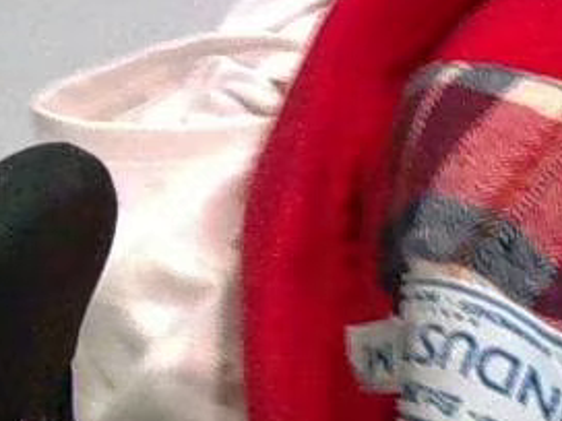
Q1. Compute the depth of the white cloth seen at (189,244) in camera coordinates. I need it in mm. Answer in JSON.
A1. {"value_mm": 172}

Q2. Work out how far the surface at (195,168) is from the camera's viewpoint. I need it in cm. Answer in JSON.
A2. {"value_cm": 19.1}

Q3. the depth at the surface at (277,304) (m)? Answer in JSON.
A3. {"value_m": 0.128}

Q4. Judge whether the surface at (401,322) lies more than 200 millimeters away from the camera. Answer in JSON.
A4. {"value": false}

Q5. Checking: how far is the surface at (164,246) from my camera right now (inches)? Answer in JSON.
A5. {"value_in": 6.8}

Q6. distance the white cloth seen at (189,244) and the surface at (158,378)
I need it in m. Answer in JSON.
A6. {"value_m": 0.029}

